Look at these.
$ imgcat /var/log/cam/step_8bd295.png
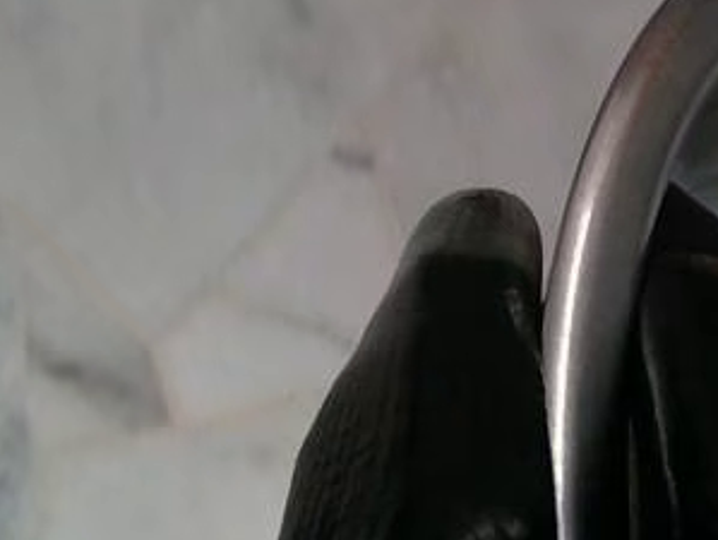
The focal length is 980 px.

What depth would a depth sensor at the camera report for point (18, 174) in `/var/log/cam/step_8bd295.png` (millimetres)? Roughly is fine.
around 816 millimetres
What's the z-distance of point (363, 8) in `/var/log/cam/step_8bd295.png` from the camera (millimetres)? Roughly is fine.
around 772 millimetres
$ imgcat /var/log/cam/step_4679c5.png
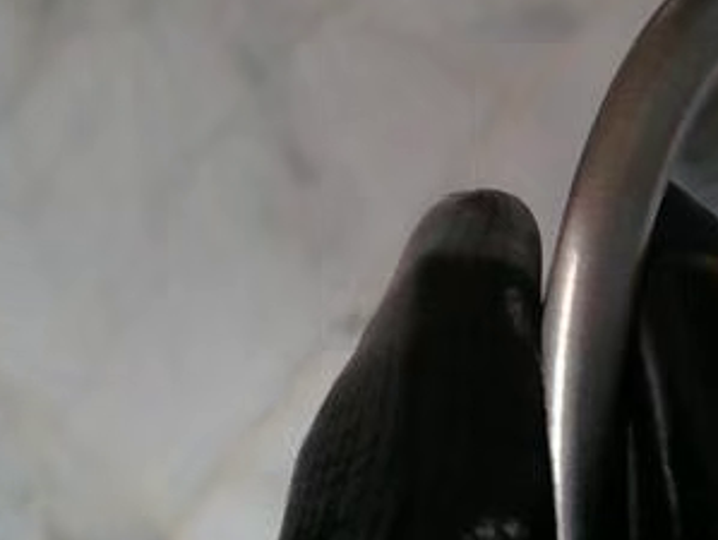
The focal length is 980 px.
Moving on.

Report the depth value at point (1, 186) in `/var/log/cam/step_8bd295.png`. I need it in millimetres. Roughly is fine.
around 818 millimetres
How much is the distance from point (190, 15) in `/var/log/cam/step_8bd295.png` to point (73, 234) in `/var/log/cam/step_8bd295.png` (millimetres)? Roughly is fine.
around 198 millimetres
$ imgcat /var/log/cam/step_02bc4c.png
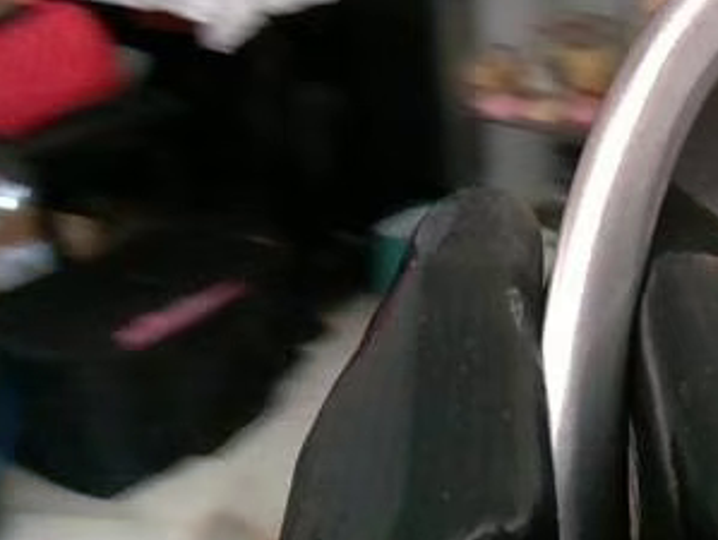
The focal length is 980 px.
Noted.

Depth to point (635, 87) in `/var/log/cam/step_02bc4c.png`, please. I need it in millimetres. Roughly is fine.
around 82 millimetres
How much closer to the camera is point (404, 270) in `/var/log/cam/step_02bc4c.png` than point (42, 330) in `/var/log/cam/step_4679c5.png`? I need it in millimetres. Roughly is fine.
735 millimetres
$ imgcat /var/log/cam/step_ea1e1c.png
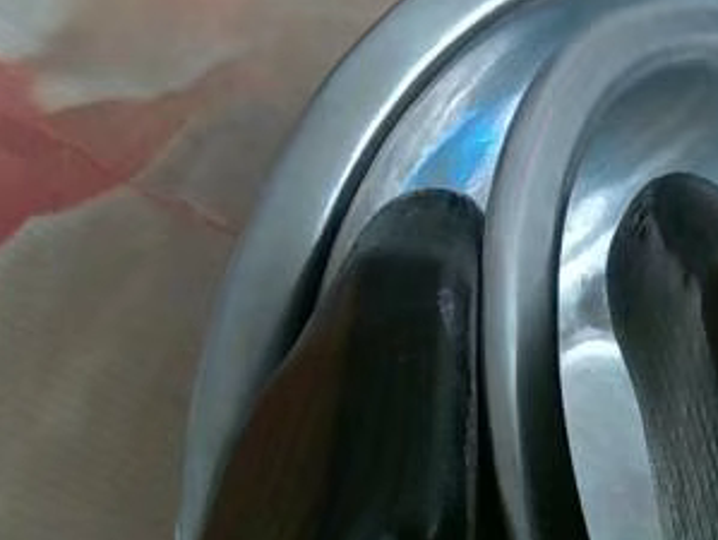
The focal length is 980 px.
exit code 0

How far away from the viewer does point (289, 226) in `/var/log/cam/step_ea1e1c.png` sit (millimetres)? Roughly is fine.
around 119 millimetres
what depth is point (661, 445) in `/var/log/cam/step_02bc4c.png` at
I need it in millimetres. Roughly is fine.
around 65 millimetres
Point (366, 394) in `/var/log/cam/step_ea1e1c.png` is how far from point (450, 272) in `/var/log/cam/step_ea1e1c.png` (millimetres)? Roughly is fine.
around 16 millimetres
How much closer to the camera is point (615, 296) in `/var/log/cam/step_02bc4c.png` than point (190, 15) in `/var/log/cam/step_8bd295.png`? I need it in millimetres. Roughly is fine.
727 millimetres
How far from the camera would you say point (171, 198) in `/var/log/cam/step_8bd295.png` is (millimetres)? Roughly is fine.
around 782 millimetres
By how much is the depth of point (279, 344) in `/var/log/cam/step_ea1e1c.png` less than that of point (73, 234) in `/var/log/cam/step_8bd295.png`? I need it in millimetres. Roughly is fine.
683 millimetres
